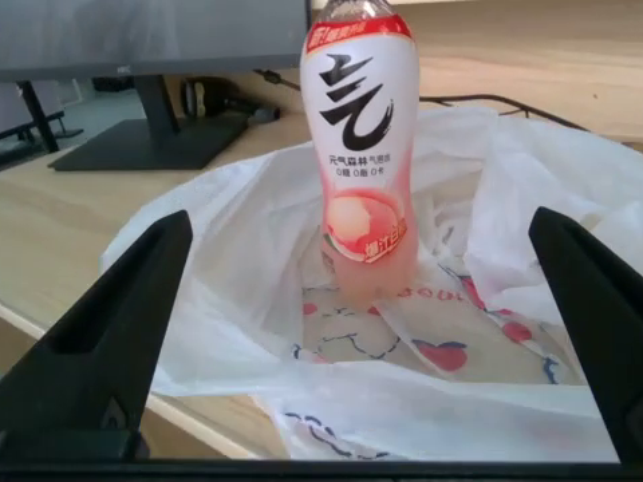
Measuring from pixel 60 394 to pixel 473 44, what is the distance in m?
0.524

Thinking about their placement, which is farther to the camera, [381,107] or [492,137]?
[492,137]

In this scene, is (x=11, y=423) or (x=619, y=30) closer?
(x=11, y=423)

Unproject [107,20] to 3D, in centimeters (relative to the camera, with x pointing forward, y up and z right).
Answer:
(50.5, 25.6, -24.8)

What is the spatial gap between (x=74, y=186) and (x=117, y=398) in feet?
1.651

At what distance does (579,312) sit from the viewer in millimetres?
96

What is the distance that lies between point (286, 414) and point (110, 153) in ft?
1.645

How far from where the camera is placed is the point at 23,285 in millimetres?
350

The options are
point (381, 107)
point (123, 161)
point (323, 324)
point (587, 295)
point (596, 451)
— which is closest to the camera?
point (587, 295)

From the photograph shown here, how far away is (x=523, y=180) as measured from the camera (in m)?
0.260

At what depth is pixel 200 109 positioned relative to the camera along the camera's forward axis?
68.8cm

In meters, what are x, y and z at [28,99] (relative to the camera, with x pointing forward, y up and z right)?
(0.901, 0.292, -0.604)

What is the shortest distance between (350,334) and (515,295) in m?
0.099

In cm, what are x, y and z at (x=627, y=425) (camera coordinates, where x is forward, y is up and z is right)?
(7.8, -3.4, 5.7)

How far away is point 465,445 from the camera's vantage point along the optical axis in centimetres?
16.6

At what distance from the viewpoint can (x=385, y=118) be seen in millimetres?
208

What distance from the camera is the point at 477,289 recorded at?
26.9 centimetres

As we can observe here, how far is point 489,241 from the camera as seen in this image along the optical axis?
26.1 centimetres

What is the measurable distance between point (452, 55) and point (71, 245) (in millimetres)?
449

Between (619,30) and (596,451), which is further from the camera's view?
(619,30)

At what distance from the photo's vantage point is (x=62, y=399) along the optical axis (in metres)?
0.066

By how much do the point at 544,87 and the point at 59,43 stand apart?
0.576 meters

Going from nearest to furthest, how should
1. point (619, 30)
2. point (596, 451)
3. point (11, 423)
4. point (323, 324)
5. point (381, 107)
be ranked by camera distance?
point (11, 423) < point (596, 451) < point (381, 107) < point (323, 324) < point (619, 30)
